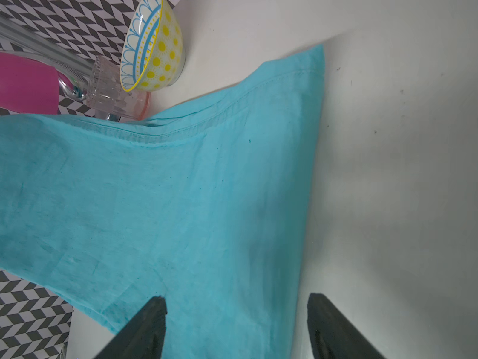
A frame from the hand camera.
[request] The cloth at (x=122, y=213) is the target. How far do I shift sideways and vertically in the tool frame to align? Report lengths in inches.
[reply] To center the cloth at (x=122, y=213) on the tool axis, the gripper moves 5.2 in left and 2.3 in down.
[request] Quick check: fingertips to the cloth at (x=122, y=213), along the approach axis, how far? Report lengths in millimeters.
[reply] Around 155 mm to go.
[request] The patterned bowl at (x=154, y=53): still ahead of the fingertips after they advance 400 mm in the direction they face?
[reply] Nope.
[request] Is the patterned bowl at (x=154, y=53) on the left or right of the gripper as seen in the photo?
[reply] left
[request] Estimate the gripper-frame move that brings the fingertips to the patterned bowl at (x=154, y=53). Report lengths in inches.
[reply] Go 3.2 in left, 4.4 in up and 8.2 in forward.
